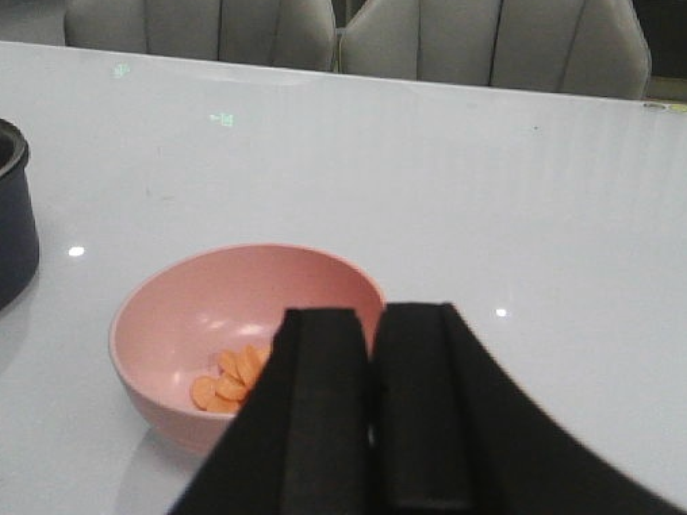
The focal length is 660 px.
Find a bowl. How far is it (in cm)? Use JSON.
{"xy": [218, 299], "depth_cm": 40.1}
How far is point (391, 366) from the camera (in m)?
0.10
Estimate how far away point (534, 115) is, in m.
0.78
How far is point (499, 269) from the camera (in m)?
0.48
